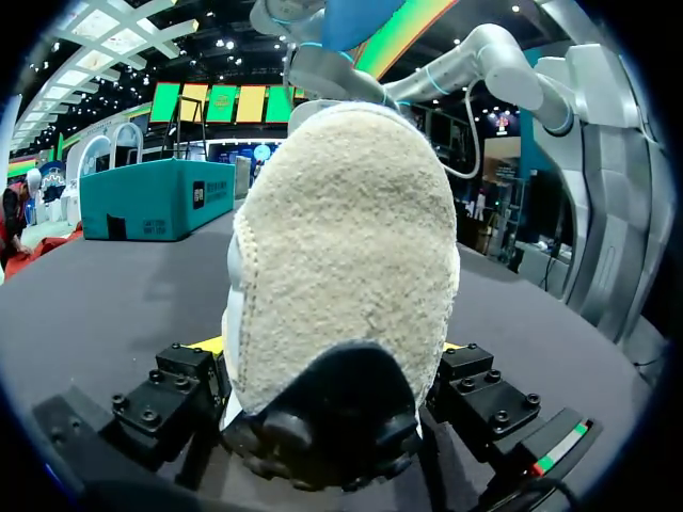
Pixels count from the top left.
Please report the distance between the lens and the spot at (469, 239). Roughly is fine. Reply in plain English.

The z-distance from the camera to the spot at (469, 239) is 283 cm.

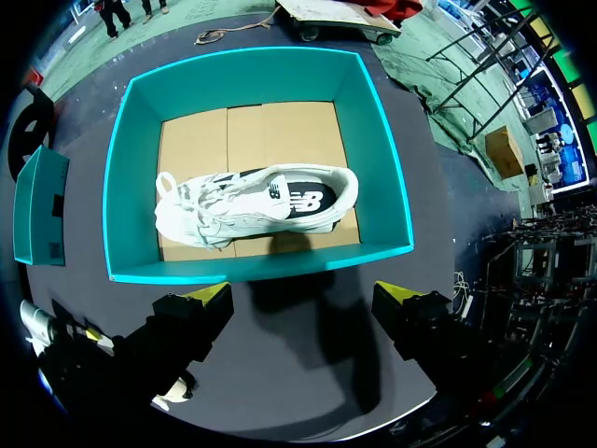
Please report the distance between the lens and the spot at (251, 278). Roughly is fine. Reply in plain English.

The z-distance from the camera to the spot at (251, 278) is 17 cm.

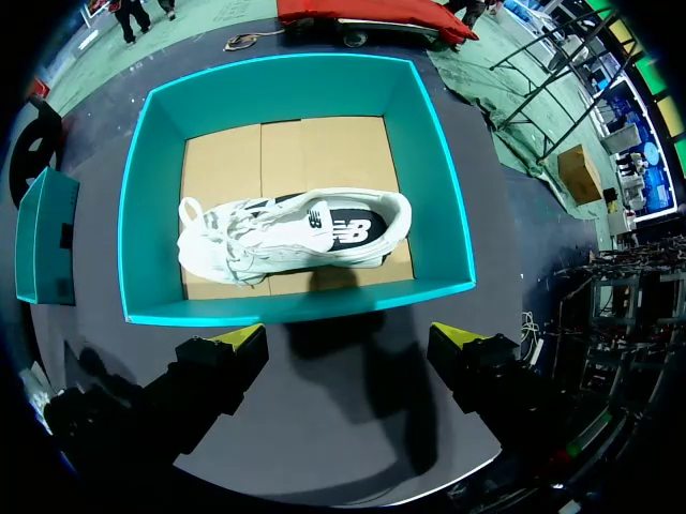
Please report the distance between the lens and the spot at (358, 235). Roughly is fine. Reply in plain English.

The z-distance from the camera to the spot at (358, 235) is 28 cm.

